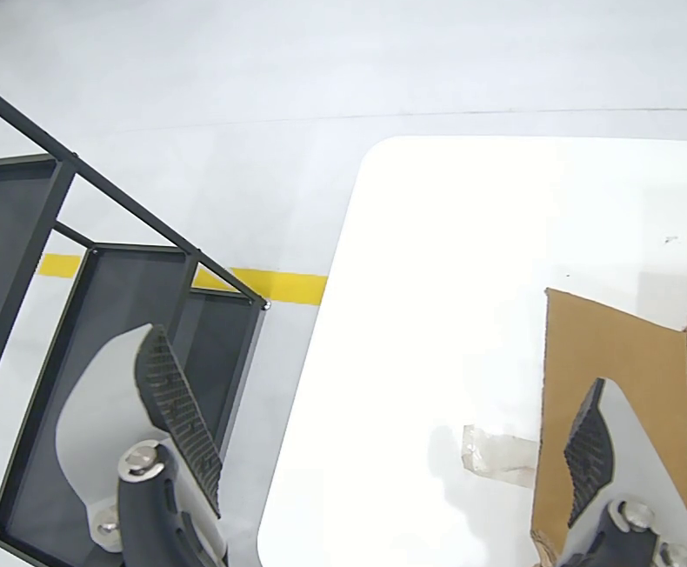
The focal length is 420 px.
closest to cam between the spot at pixel (604, 143) and the spot at pixel (354, 79)?
A: the spot at pixel (354, 79)
B: the spot at pixel (604, 143)
=> B
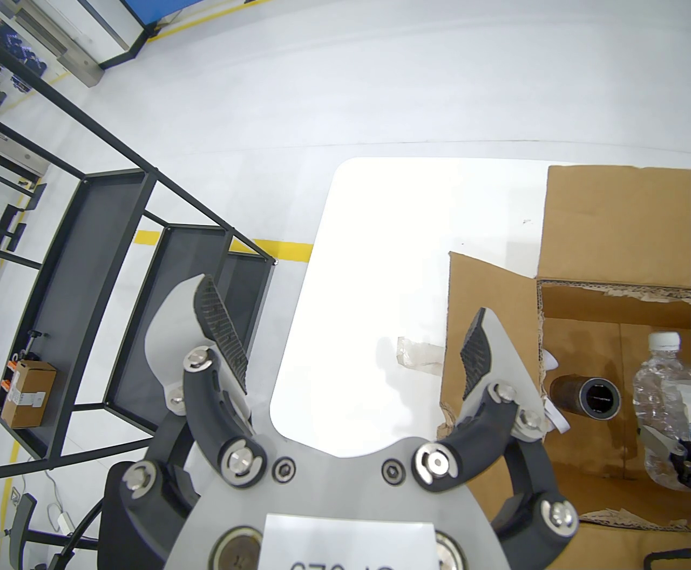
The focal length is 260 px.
closest to cam between the spot at pixel (248, 107) and the spot at pixel (395, 107)?
A: the spot at pixel (248, 107)
B: the spot at pixel (395, 107)
=> B
